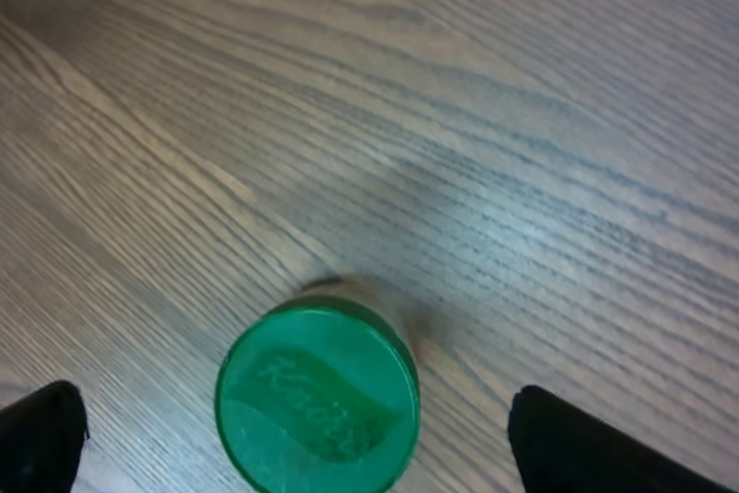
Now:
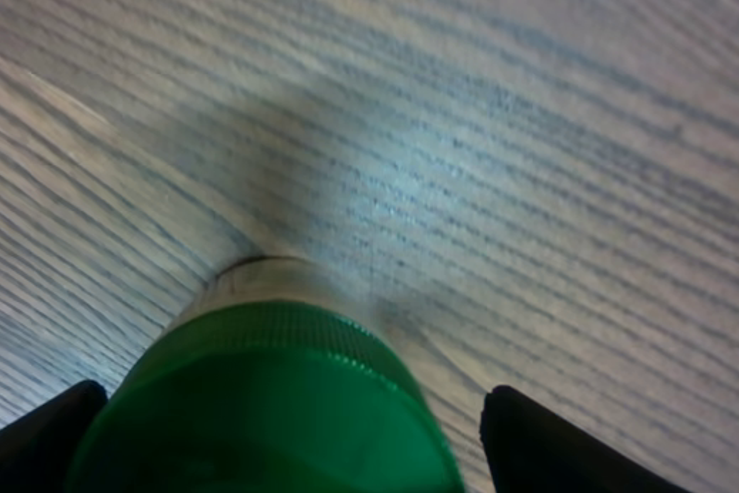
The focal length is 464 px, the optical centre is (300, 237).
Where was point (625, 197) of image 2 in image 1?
[619, 262]
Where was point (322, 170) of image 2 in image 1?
[389, 231]
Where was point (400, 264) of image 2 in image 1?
[440, 299]
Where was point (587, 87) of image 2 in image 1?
[586, 181]
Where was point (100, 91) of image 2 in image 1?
[250, 175]
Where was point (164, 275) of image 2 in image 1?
[279, 293]
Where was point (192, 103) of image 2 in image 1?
[306, 184]
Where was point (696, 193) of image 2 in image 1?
[681, 263]
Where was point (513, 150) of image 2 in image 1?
[527, 223]
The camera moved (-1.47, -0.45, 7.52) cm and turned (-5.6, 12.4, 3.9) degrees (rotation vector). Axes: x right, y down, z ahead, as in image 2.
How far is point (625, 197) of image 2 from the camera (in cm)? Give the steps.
Match in image 1: (619, 262)
Lens distortion: small
With the camera's turn undone = (619, 262) rotated by (5.6, -12.4, -3.9) degrees = (488, 200)
Shift in x = 488 - 625 = -137 px
Pixels from centre = 488 - 300 = 188 px
Depth = (focal length · move right - pixels from centre · move ahead) / shift = (464 · (-1.47) - 188 · 7.52) / (-137) = (-682.08 - 1413.76) / (-137) = -2095.84 / (-137) = 15.3 cm
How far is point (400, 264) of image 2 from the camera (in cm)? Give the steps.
Match in image 1: (440, 299)
Lens distortion: small
With the camera's turn undone = (440, 299) rotated by (5.6, -12.4, -3.9) degrees = (337, 246)
Shift in x = 337 - 400 = -63 px
Pixels from centre = 337 - 300 = 37 px
Depth = (focal length · move right - pixels from centre · move ahead) / shift = (464 · (-1.47) - 37 · 7.52) / (-63) = (-682.08 - 278.24) / (-63) = -960.32 / (-63) = 15.2 cm
